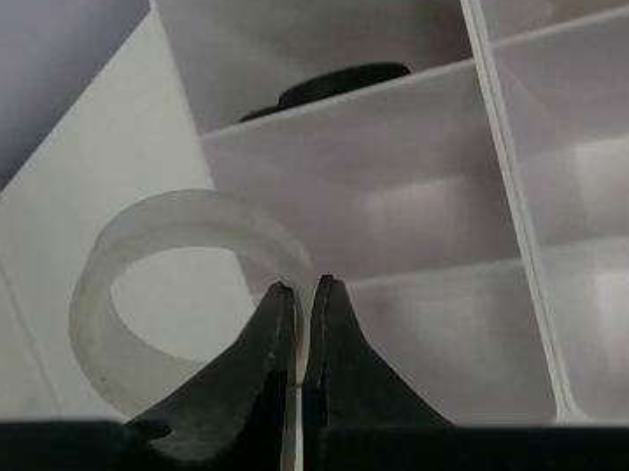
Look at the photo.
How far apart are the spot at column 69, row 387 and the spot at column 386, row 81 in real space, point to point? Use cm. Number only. 28.8
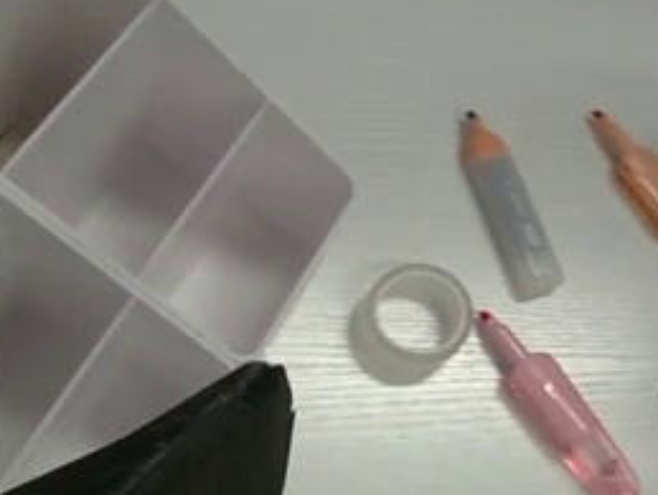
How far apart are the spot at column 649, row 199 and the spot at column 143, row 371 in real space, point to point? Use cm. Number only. 28.5
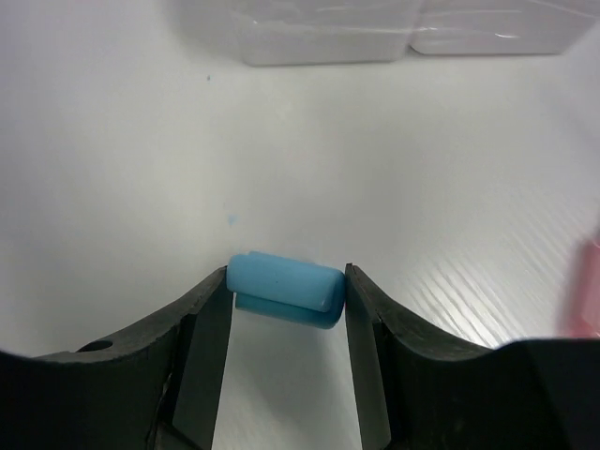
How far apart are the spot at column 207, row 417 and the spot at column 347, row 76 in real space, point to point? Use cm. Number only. 18.6
